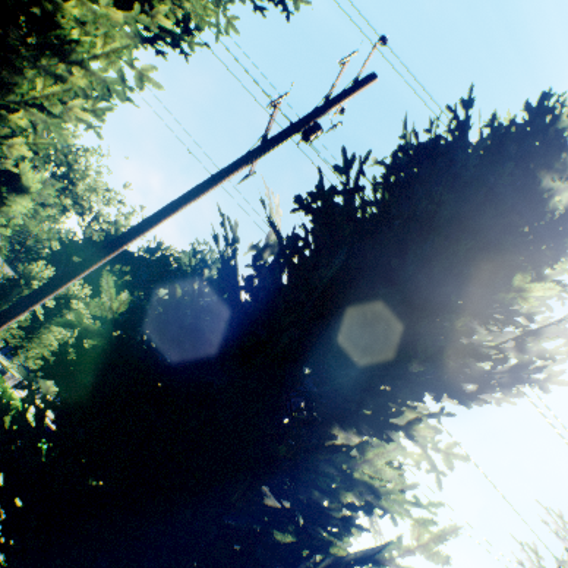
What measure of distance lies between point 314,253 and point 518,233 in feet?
8.22

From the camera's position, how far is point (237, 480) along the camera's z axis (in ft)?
10.9

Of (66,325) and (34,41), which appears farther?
(34,41)

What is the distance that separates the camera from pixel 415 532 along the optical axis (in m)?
3.19

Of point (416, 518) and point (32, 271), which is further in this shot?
point (32, 271)

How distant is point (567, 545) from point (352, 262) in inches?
223

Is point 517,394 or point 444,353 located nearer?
point 444,353

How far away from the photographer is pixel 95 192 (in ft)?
194

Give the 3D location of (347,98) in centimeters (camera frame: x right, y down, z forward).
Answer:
(126, -360, 958)

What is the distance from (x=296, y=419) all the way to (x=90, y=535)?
7.48 feet

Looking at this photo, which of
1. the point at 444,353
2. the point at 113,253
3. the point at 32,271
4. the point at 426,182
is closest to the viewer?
the point at 444,353

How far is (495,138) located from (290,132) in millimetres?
4207

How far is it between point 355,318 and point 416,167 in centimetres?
204

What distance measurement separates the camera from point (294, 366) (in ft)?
16.3

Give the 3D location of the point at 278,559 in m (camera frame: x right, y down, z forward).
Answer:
(-0.03, 1.83, 2.94)

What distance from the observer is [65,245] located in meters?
74.7

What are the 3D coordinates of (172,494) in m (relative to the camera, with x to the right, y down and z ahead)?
(-0.71, 1.33, 2.86)

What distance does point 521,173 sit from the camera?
5643 mm

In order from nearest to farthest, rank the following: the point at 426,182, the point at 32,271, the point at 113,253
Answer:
the point at 426,182 < the point at 113,253 < the point at 32,271

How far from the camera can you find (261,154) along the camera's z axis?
857 centimetres

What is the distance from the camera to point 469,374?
16.6 feet

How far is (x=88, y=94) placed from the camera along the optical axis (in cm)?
587

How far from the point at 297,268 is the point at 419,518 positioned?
2.61 m
